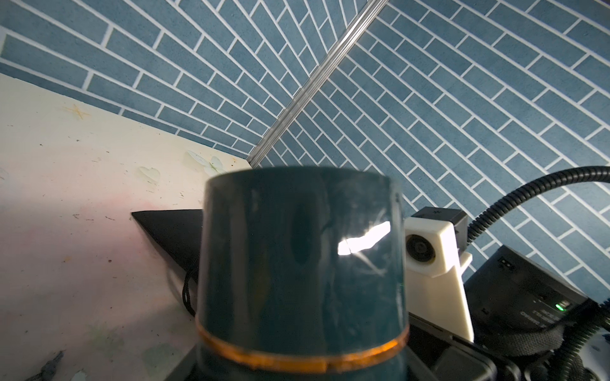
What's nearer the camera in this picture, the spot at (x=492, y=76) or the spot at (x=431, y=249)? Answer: The spot at (x=431, y=249).
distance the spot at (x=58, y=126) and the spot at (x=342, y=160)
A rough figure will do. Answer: 62 centimeters.
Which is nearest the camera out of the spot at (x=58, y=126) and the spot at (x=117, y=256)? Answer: The spot at (x=117, y=256).
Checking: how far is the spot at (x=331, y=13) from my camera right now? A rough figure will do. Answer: 59 centimeters.
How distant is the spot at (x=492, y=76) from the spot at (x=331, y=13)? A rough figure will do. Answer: 44 centimeters.
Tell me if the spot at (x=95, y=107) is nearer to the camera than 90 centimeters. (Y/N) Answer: Y.
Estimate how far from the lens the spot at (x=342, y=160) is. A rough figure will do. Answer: 69 centimeters.
